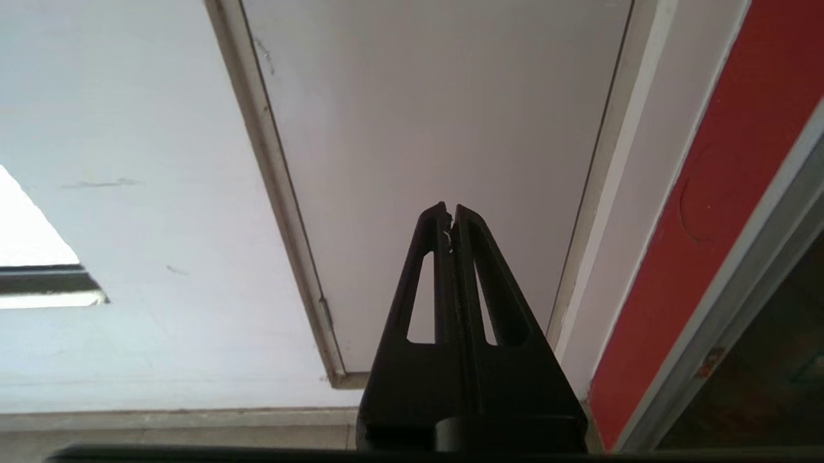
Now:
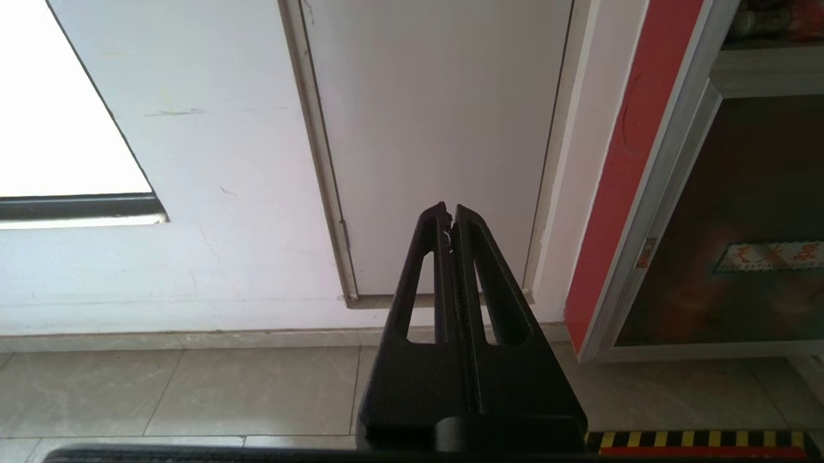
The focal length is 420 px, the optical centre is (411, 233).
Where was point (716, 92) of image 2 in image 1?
out of view
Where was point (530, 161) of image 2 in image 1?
[554, 234]
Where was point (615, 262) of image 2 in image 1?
[666, 370]
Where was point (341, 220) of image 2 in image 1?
[321, 298]
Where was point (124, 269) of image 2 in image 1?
[62, 349]
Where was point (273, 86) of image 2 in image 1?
[223, 153]
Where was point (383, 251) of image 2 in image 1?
[373, 329]
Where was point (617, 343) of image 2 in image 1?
[659, 446]
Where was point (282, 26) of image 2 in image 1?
[230, 80]
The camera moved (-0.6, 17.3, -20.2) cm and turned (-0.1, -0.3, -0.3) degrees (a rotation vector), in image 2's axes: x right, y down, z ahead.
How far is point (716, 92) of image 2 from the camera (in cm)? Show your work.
Same point in image 1: out of view, so can't triangulate
Estimated depth ≈ 65.9 cm
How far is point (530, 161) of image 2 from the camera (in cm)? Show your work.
Same point in image 1: (554, 234)
Lens distortion: small
Corrected for the turn = (554, 234) rotated by (0.1, 0.3, 0.3) degrees = (556, 234)
Shift in y = 234 - 161 = 73 px
Pixels from centre = 234 - 233 = 1 px
Depth = (focal length * move down - pixels from centre * move ahead) / shift = (420 * 17.3 - 1 * (-20.2)) / 73 = (7266 - (-20.2)) / 73 = 7286.2 / 73 = 99.8 cm
